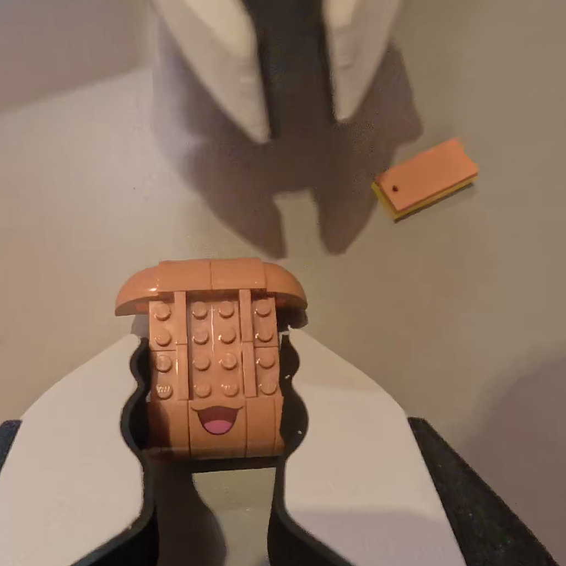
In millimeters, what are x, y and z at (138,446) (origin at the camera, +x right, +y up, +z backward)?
(-35, -39, -97)

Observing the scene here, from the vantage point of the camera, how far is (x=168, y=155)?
7.21 inches

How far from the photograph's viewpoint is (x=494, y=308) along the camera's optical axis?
16.5cm

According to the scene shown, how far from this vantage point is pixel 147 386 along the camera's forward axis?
117 millimetres

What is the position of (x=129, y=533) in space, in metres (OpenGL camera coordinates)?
(-0.024, -0.039, -0.060)

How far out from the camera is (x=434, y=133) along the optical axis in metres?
0.19

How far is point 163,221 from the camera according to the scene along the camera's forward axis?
6.76 inches

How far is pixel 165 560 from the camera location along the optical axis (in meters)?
0.12

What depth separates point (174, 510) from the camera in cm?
13.0

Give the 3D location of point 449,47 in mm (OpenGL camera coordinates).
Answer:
(60, 87, -208)

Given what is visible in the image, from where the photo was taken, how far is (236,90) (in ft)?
0.40

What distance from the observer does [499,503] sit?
7.5cm
